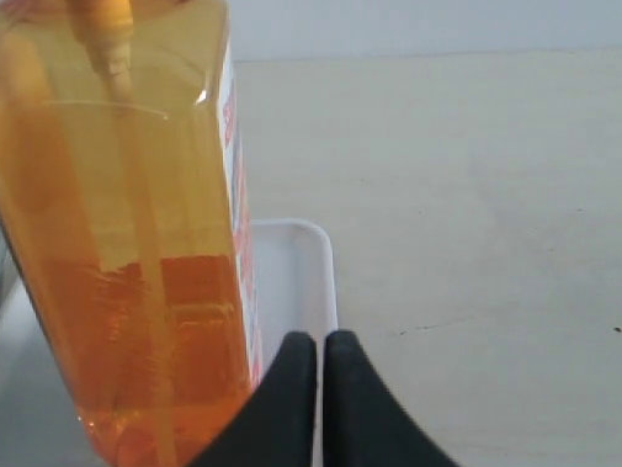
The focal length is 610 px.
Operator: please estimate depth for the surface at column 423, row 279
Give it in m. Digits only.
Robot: 0.384
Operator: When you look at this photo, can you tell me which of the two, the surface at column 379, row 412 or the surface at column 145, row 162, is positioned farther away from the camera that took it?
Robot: surface at column 145, row 162
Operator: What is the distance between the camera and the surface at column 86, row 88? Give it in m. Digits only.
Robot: 0.171
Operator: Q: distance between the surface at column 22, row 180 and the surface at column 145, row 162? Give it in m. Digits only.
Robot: 0.036
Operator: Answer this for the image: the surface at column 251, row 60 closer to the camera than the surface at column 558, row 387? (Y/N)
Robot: N
